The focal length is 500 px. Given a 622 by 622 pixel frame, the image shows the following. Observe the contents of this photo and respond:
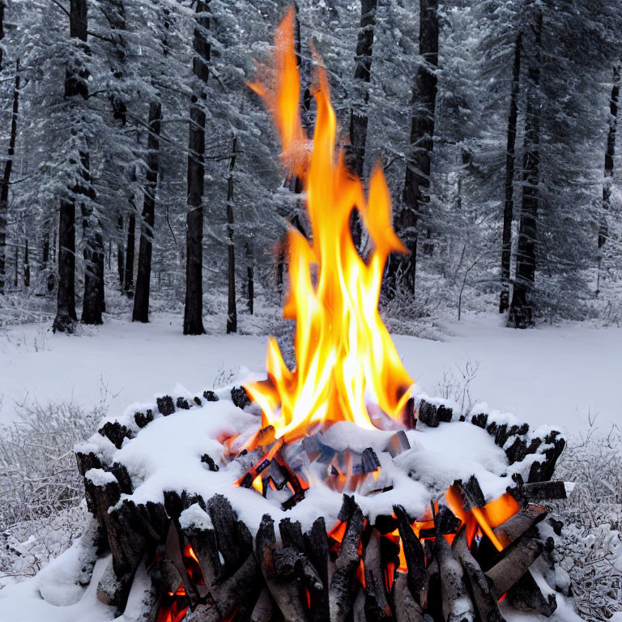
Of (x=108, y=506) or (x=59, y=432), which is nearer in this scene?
(x=108, y=506)

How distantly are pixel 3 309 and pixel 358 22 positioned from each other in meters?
15.3

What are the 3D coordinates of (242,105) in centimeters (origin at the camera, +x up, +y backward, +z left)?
(697, -1694, 232)

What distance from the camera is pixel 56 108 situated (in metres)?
11.5

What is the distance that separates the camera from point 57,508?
3.69 metres

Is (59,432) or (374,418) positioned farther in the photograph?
(59,432)

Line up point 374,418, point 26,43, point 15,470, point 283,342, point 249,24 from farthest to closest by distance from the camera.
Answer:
point 249,24 → point 26,43 → point 283,342 → point 15,470 → point 374,418

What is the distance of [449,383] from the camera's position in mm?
6789

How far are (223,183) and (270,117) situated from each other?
3175 mm

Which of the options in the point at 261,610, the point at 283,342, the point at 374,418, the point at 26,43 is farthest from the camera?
the point at 26,43

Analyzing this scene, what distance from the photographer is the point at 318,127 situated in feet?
11.5

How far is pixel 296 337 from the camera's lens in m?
3.26

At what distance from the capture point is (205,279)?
80.6 ft

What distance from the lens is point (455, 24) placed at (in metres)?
16.1

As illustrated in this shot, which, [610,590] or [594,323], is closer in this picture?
[610,590]

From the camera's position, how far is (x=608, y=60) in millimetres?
13797

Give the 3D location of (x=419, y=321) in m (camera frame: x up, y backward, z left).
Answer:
(-0.24, -12.01, -2.62)

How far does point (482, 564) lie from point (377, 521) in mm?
510

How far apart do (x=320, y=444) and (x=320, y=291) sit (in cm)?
108

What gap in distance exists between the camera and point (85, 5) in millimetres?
11297

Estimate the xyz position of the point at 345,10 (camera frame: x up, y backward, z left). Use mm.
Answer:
(10132, -16797, -1159)

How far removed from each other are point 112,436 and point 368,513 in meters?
1.63

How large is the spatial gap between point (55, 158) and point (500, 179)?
469 inches
